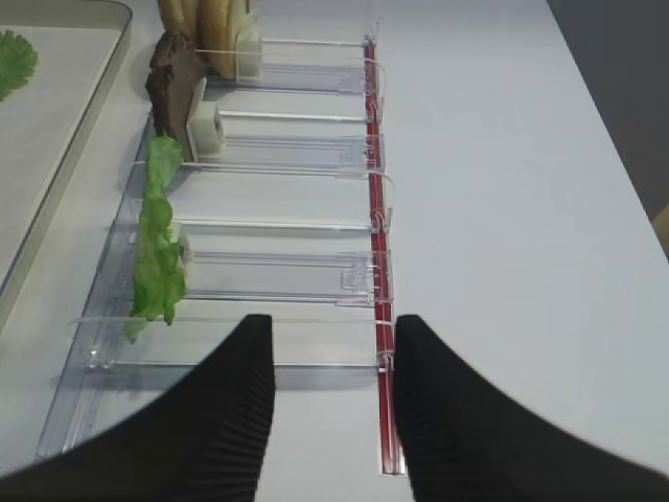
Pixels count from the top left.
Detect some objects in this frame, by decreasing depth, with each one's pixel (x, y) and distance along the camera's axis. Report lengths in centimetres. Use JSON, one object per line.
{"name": "white tray", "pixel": [81, 46], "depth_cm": 47.8}
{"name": "green lettuce leaf", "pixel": [18, 56], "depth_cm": 45.7}
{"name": "bread slice", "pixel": [218, 20], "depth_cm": 38.5}
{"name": "brown meat slice", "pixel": [177, 69], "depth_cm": 33.3}
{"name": "green lettuce leaf", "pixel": [160, 276], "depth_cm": 25.5}

